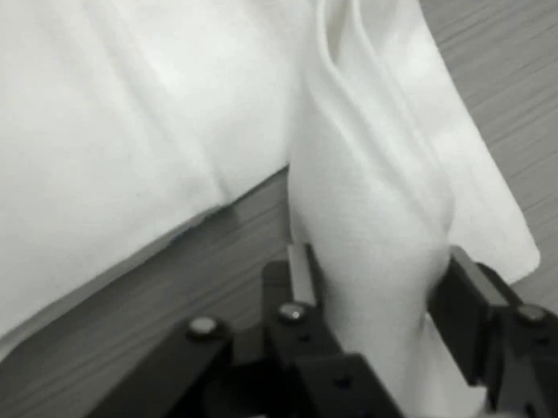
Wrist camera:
lens-to-bunched white cloth located at (372, 202) distance = 6.2 inches.
the folded cloth located at (14, 138) depth (from camera) = 7.5 inches.
pixel (552, 367) observed depth = 4.1 inches.
pixel (422, 192) range from camera = 6.4 inches.
camera depth of pixel (213, 73) = 8.2 inches.
